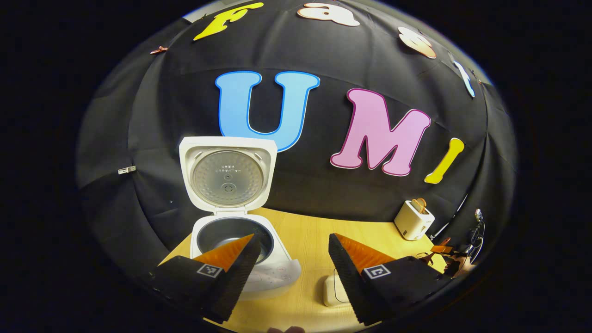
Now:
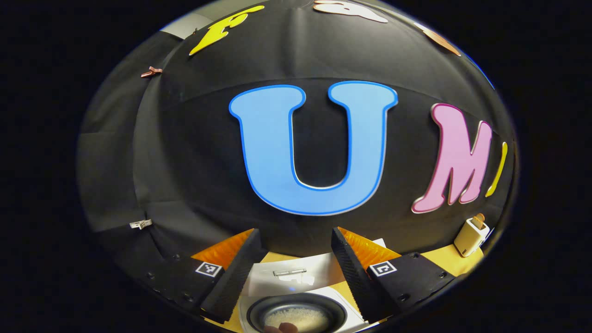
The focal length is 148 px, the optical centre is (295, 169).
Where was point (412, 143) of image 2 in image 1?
[327, 111]
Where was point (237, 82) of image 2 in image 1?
[222, 66]
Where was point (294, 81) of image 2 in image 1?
[257, 69]
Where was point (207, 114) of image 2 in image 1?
[199, 84]
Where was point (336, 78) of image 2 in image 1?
[282, 69]
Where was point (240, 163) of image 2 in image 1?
[215, 117]
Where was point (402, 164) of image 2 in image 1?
[319, 125]
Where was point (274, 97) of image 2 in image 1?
[243, 78]
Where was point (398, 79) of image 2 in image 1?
[327, 71]
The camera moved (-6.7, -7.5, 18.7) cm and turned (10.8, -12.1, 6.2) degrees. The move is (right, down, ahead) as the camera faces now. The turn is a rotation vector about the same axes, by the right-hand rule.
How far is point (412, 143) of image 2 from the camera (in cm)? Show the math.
Same point in image 1: (327, 111)
Lens distortion: too large to triangulate
Depth ~ 22.4 cm
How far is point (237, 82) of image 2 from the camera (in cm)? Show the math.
Same point in image 1: (222, 66)
Lens distortion: too large to triangulate
Depth ~ 26.3 cm
